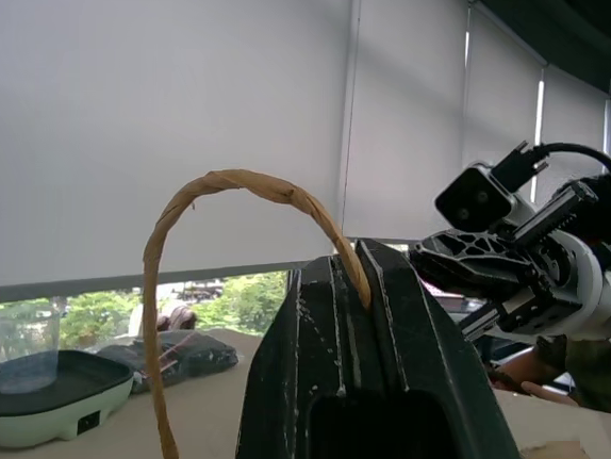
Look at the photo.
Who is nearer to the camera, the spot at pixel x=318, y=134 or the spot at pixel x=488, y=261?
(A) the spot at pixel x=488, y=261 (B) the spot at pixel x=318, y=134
(A) the spot at pixel x=488, y=261
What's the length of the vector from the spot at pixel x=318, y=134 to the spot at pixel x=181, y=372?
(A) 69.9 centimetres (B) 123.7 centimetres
(A) 69.9 centimetres
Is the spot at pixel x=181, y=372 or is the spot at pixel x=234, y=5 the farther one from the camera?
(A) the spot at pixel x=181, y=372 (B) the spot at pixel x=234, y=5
(B) the spot at pixel x=234, y=5
